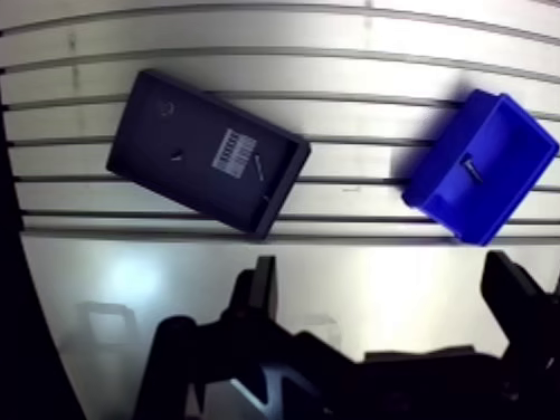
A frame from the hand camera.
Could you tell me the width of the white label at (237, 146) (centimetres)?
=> Roughly 4 centimetres.
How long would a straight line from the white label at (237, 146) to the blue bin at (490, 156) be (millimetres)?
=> approx 311 millimetres
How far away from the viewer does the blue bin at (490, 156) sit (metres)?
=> It's roughly 0.50 metres from the lens.
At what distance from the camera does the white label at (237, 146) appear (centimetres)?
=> Approximately 48 centimetres.
